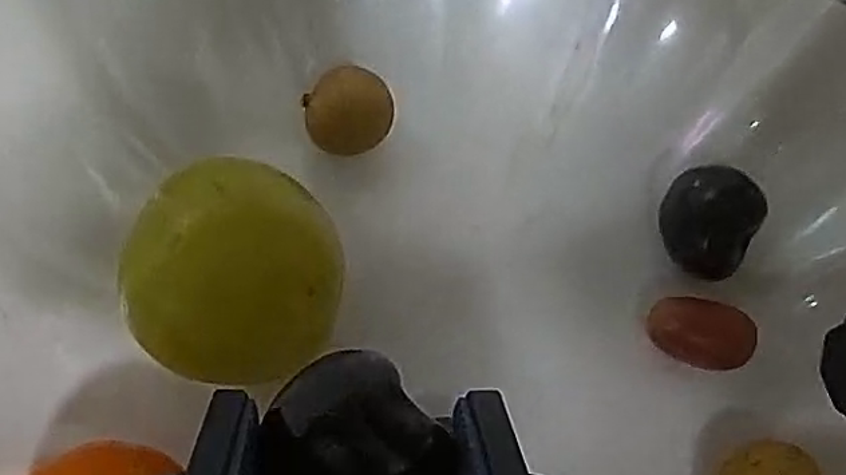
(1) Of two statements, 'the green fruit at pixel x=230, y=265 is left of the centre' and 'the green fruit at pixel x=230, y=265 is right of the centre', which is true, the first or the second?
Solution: the first
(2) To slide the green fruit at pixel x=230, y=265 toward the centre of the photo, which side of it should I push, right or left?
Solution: left
